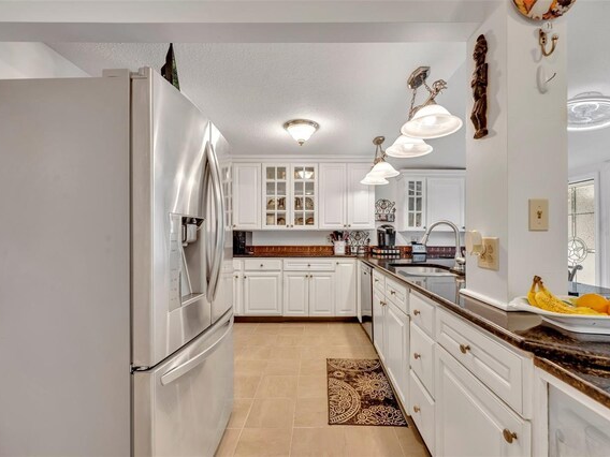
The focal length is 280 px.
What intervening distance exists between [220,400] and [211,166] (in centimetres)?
122

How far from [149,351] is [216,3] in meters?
1.47

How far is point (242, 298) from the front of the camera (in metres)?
3.86

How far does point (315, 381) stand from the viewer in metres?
2.28

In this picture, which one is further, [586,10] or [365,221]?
[365,221]

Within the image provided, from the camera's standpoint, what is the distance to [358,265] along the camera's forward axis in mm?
3788

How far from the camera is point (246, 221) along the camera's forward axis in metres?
4.13

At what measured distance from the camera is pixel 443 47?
5.37 ft

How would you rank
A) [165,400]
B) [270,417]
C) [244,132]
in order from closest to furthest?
[165,400]
[270,417]
[244,132]

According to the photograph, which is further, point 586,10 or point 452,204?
point 452,204

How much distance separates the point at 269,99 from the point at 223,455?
2.43m

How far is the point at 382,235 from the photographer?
3.99m

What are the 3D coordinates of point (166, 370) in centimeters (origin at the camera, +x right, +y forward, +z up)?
(-49, 105, -51)

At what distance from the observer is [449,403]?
3.80 ft

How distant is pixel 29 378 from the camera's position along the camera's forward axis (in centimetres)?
105

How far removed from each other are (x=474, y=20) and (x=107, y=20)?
1.62 m

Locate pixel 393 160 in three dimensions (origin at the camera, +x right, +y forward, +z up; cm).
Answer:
(134, 420, 102)

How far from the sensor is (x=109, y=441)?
1010 mm

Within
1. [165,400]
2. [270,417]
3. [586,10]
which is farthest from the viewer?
[270,417]

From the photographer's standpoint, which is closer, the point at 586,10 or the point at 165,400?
the point at 165,400

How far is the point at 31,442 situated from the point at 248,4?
1.91 m

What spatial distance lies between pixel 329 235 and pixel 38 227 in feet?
12.1

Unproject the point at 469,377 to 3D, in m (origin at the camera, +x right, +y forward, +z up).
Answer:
(0.60, 1.00, -0.54)
